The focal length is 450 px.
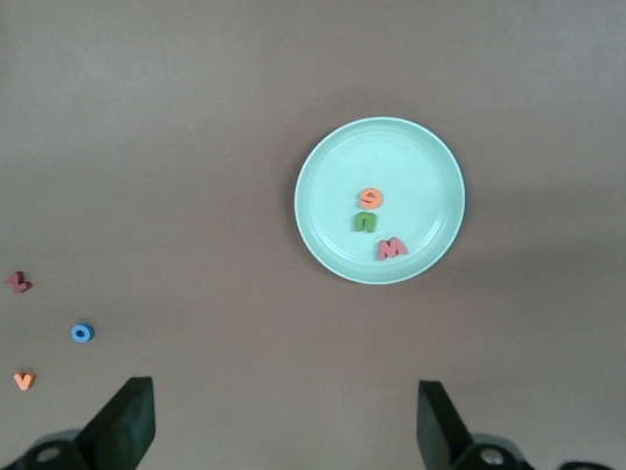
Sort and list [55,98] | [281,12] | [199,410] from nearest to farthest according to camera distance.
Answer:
1. [281,12]
2. [55,98]
3. [199,410]

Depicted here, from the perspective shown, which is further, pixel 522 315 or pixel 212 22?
pixel 522 315

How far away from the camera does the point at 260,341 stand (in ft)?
1.96

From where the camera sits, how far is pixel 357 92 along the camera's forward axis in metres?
0.51

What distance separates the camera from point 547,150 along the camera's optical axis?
522 millimetres

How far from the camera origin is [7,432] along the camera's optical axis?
64.4 centimetres

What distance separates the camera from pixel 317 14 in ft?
1.62

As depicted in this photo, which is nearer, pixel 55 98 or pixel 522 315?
pixel 55 98

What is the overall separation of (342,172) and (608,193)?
0.32 metres

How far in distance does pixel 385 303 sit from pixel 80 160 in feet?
1.37

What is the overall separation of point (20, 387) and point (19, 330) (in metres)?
0.09

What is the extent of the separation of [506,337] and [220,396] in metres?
0.39

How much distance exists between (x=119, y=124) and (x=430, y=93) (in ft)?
1.20

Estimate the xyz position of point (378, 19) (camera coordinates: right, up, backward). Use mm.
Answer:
(73, 241, -494)

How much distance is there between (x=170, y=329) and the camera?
59.6 centimetres

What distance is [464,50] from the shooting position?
0.50 metres

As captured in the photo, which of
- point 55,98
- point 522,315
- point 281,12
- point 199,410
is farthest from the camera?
point 199,410

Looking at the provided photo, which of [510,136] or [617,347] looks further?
[617,347]

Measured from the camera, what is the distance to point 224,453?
25.25 inches

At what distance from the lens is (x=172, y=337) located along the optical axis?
599mm

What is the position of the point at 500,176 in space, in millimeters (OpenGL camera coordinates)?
(224, 70, -532)

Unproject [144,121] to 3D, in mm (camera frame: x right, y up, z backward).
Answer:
(-200, 135, -530)

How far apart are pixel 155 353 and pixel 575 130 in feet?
1.96
